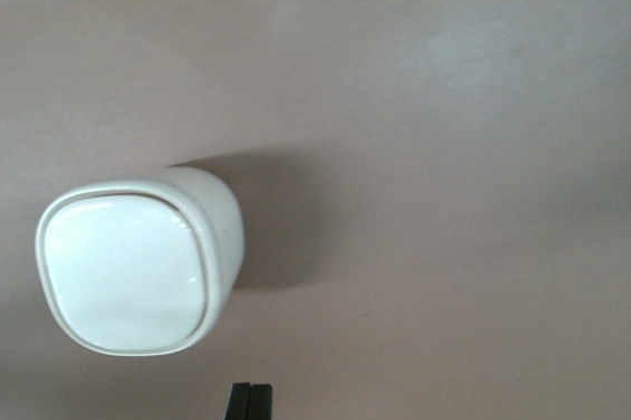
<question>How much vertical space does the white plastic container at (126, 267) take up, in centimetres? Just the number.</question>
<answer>13.8</answer>
